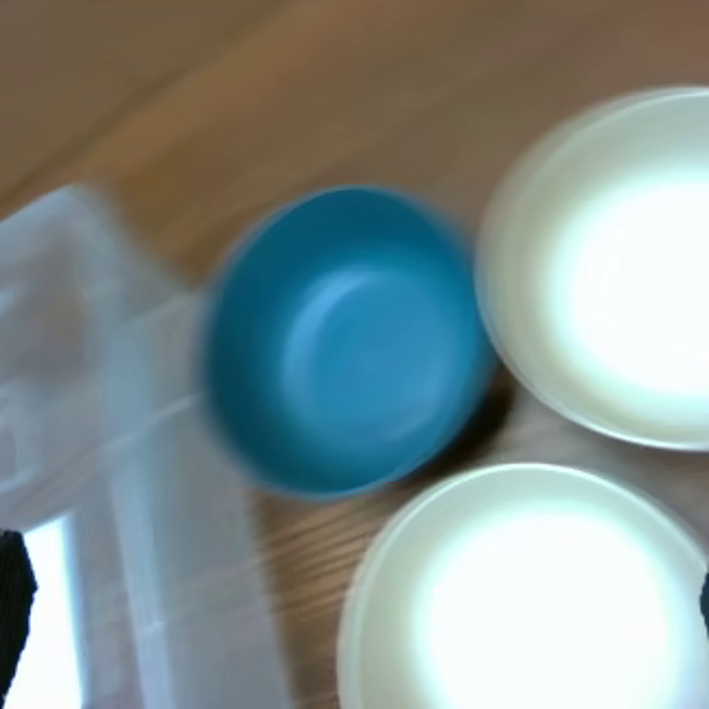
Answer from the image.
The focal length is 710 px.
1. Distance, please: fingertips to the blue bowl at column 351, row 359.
33.3 centimetres
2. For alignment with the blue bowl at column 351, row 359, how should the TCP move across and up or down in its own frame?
left by 0.6 centimetres, down by 13.3 centimetres
